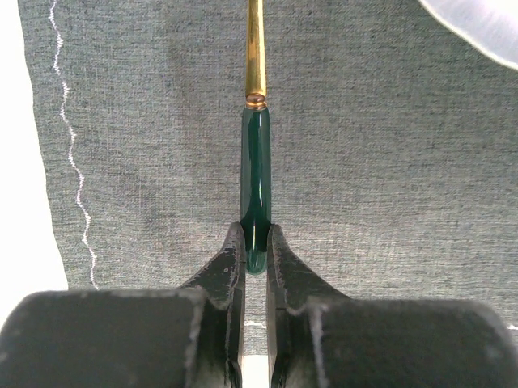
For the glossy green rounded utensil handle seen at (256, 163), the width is 1.3 centimeters.
